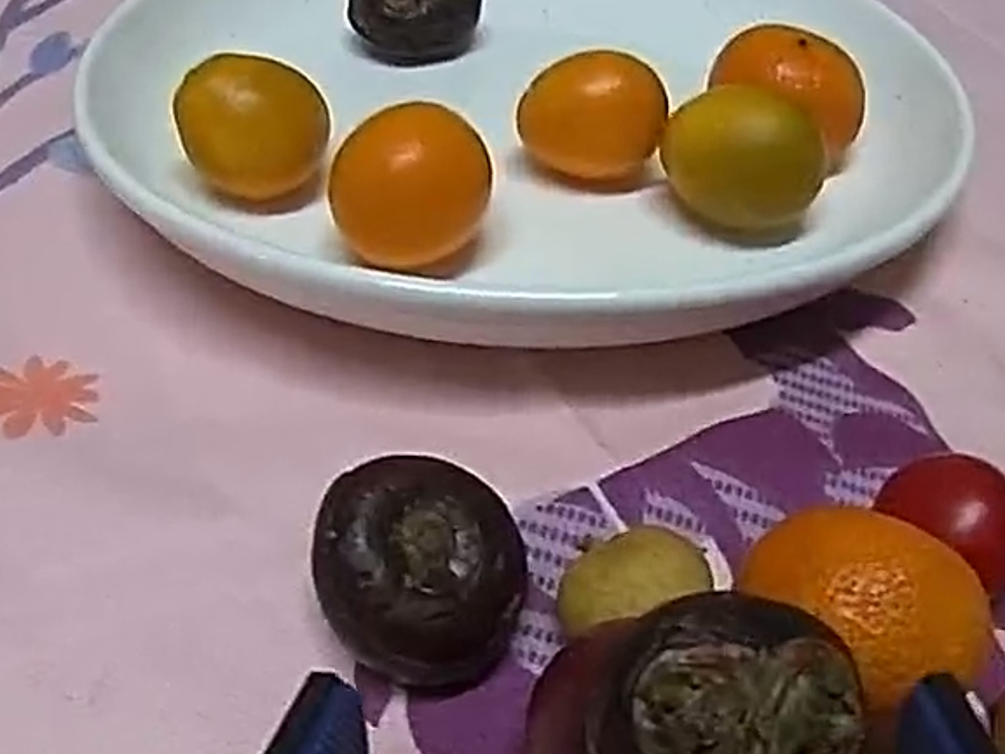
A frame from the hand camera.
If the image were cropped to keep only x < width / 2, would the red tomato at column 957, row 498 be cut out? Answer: Yes.
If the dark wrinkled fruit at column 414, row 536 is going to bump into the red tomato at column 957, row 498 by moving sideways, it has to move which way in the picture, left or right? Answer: Right.
